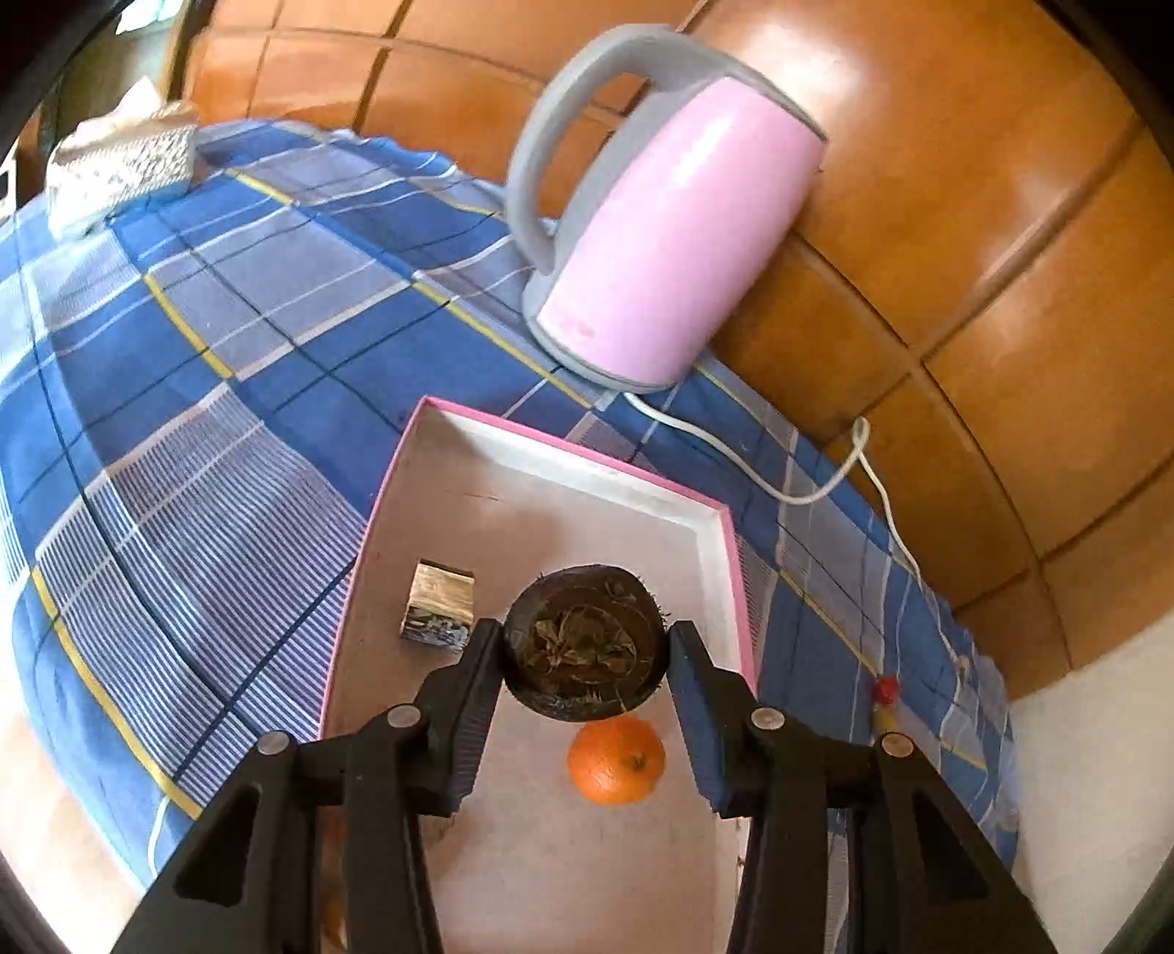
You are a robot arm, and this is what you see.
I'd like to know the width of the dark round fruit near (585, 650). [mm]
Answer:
38 millimeters.
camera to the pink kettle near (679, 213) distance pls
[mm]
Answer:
215 millimeters.
